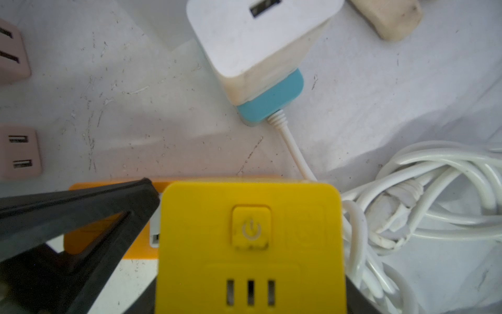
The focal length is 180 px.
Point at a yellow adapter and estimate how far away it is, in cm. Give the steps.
Location: (251, 245)
Edge pixels: (159, 247), (342, 247)
Size in the image = 342 - 159 = 183 px
True size ≈ 5.8 cm
Distance = focal length · true size / size in the image = 180 · 5.8 / 183 = 5.7 cm
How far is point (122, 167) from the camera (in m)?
0.153
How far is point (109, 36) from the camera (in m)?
0.145
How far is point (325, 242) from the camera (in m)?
0.056
